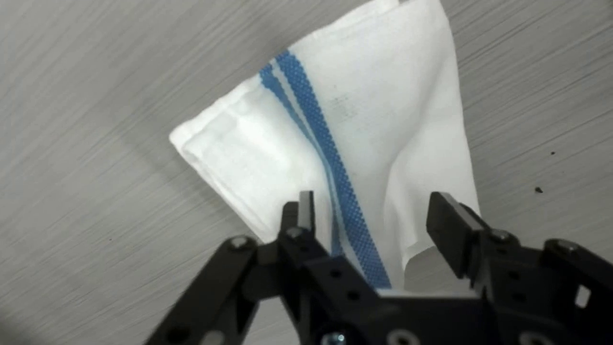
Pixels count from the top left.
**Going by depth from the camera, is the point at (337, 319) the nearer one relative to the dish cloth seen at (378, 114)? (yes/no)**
Yes.

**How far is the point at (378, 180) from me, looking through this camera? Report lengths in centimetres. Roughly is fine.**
Around 18 centimetres.

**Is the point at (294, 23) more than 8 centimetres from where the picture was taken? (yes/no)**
Yes.

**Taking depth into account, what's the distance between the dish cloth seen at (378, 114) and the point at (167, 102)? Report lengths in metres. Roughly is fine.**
0.12 metres or so.

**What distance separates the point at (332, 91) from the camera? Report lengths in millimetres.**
164 millimetres, roughly.

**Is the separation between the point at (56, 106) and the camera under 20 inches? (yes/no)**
Yes.

